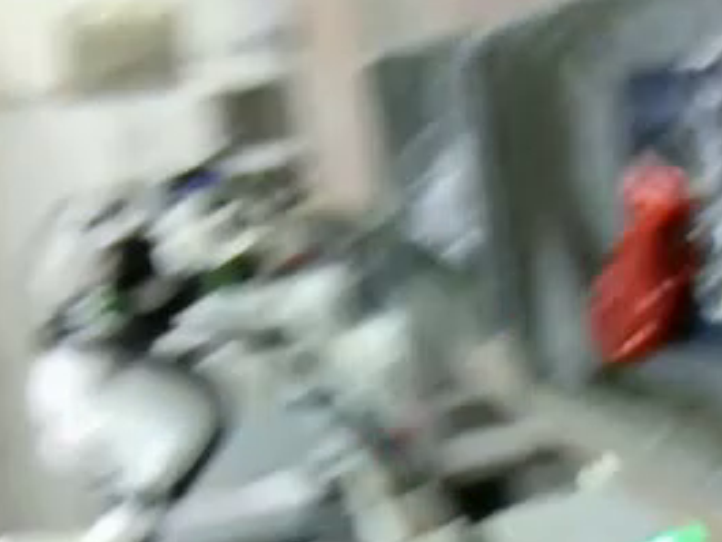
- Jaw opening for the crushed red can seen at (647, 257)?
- About 4.6 centimetres
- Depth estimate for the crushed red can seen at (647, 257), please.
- About 50.5 centimetres
